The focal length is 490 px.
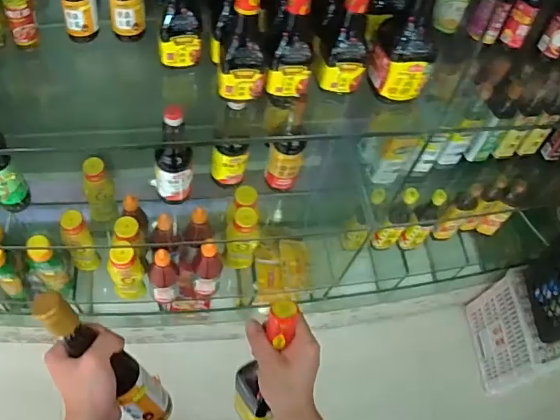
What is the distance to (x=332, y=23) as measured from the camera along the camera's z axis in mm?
720

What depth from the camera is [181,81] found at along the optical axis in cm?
76.9

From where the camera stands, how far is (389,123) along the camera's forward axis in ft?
3.020

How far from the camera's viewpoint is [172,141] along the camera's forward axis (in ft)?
2.758

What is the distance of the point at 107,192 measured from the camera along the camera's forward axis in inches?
45.55

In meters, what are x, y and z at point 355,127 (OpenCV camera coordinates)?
(0.146, -0.152, 0.920)

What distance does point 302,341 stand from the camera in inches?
19.73

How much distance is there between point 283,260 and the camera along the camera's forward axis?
144.5 centimetres

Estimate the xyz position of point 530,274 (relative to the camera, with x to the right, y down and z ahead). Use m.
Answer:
(0.835, 0.235, 1.470)

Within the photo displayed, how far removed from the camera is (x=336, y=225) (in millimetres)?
1351

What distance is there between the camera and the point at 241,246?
1172 millimetres
